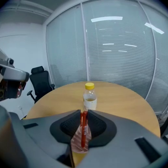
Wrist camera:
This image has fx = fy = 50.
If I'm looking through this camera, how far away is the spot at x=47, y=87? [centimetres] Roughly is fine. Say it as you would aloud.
One hundred eighteen centimetres
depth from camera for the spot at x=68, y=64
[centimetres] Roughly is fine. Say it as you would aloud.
Ninety-two centimetres
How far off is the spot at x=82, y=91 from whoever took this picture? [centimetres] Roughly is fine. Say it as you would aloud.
Fifty-three centimetres
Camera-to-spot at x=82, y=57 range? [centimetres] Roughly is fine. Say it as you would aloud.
Seventy-seven centimetres
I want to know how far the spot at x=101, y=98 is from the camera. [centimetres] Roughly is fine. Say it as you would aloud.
Thirty-nine centimetres
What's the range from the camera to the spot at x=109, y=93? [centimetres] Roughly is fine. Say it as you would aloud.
Forty-four centimetres
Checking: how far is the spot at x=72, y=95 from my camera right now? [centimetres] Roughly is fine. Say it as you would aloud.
Forty-seven centimetres
